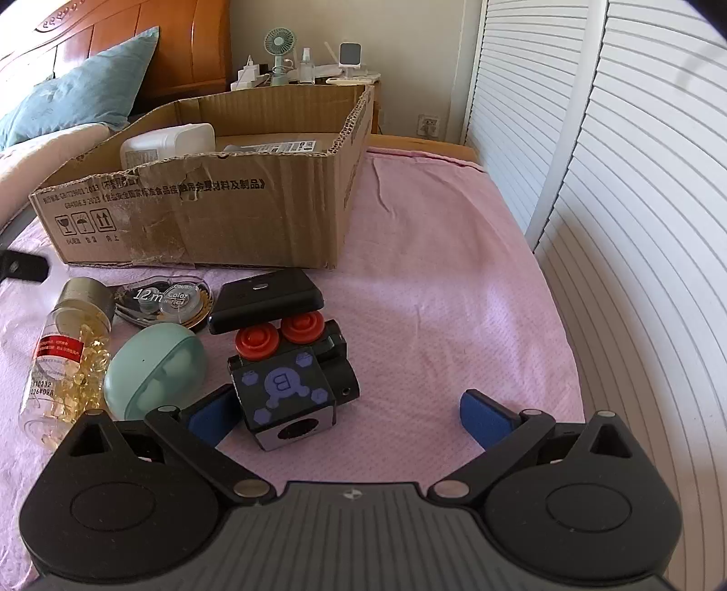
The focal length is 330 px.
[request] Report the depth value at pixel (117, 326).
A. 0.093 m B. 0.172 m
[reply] B
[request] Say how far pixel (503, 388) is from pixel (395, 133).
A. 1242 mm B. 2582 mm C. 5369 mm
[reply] A
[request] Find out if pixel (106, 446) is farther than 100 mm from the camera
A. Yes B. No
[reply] B
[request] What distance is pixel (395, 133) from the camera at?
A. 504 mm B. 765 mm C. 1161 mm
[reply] C
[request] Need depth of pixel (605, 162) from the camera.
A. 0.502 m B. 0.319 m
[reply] B
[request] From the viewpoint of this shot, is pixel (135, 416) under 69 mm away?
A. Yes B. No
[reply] B
